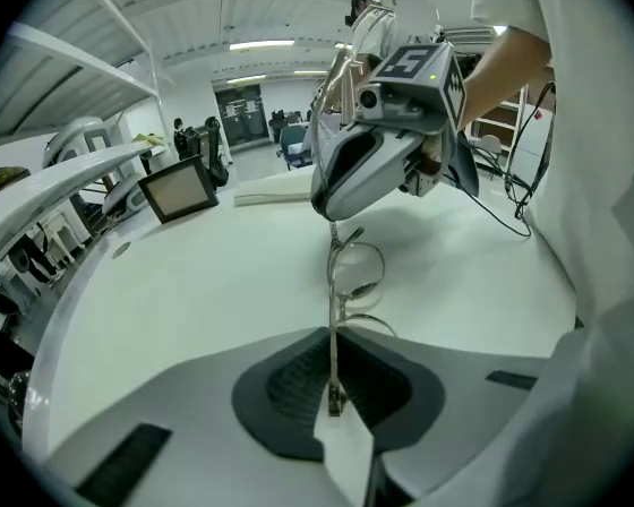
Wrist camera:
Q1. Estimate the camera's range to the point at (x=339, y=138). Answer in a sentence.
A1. From where the picture was taken, the point at (x=339, y=138) is about 6.0 inches away.

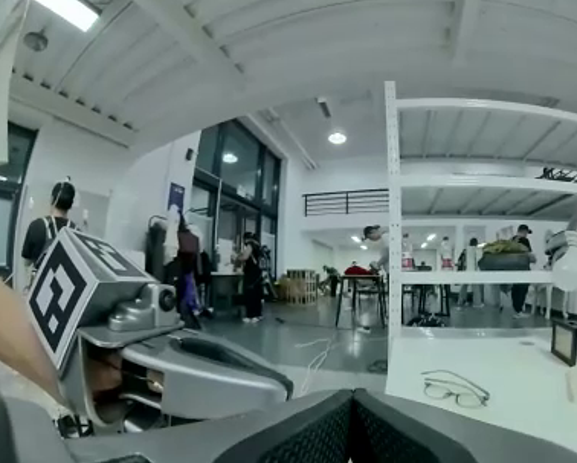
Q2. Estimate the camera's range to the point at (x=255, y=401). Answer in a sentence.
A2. From where the picture was taken, the point at (x=255, y=401) is about 4.6 inches away.

